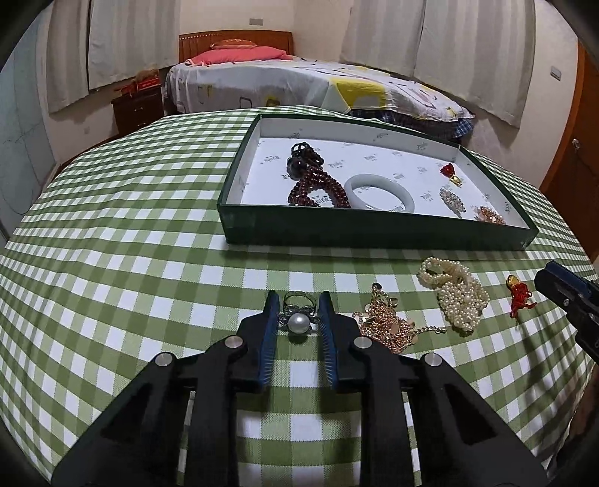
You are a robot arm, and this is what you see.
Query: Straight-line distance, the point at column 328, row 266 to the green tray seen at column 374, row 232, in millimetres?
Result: I get 40mm.
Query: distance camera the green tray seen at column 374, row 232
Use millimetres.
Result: Roughly 153mm.
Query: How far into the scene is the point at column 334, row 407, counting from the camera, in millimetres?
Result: 91mm.
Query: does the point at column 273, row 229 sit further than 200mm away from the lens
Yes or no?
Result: no
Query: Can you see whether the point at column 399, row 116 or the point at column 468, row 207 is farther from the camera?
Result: The point at column 399, row 116, by depth.
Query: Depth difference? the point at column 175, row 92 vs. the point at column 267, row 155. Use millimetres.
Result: By about 1143mm.
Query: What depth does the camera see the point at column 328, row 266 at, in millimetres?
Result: 153mm, roughly.
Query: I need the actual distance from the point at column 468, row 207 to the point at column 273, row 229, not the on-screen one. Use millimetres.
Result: Somewhere around 238mm.
